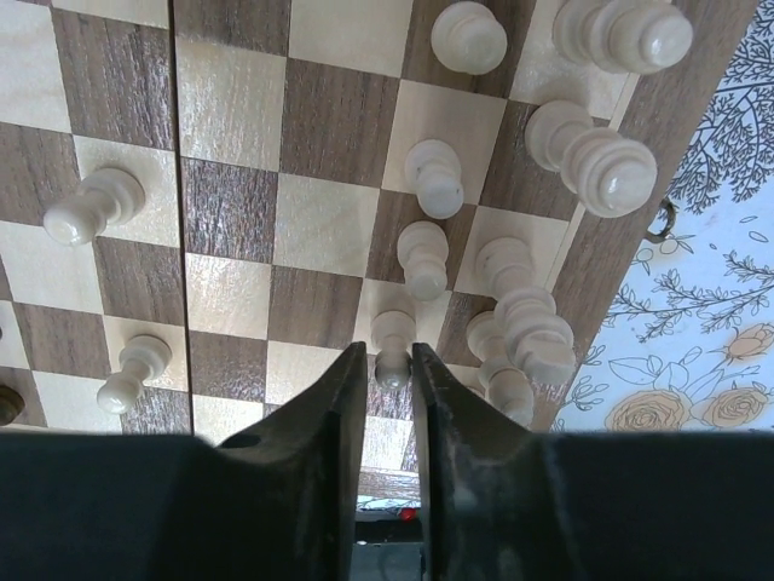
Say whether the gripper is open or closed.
Nearly closed, around a pawn
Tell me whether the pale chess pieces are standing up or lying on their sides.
The pale chess pieces are standing upright.
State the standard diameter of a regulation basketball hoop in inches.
18 inches
Distance, please: fingertips to the upright pale pawn @ (x=391, y=333). I need it in inches. Leave out the unit.
0.4
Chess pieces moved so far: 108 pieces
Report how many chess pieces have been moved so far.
108 pieces have been moved so far.
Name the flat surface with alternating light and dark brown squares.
A wooden chessboard
